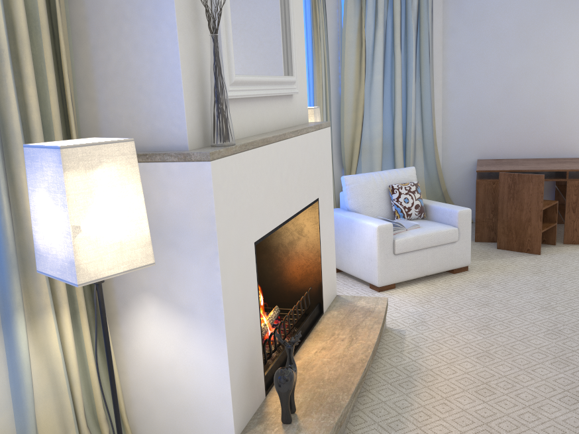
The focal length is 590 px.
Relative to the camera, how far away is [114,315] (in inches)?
78.0

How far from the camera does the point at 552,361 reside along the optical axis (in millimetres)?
2716

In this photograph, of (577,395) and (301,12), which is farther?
(301,12)

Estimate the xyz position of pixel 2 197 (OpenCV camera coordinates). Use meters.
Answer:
(-0.73, -0.05, 1.52)

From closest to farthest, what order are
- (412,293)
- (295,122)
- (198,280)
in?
(198,280), (295,122), (412,293)

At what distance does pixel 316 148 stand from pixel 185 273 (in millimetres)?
1197

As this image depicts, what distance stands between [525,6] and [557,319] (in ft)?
10.0

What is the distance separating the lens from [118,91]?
1863 mm

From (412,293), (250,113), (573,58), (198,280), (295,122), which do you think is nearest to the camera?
(198,280)

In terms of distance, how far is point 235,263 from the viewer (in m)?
1.93

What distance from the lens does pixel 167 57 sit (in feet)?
5.86

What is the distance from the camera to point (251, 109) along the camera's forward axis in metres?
2.31

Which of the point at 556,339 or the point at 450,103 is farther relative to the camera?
the point at 450,103

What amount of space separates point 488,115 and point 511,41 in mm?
655

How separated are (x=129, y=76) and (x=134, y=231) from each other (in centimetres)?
63

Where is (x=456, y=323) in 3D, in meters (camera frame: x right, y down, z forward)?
(0.93, 0.59, 3.22)

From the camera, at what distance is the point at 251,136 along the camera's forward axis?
231cm

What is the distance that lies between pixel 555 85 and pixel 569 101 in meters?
0.19

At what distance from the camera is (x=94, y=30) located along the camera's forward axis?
184 cm

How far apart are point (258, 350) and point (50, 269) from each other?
3.03 feet

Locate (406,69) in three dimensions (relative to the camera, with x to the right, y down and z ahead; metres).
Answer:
(1.01, -1.28, 5.09)

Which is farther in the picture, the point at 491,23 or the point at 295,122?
the point at 491,23

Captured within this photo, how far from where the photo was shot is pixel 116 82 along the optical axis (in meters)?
1.86
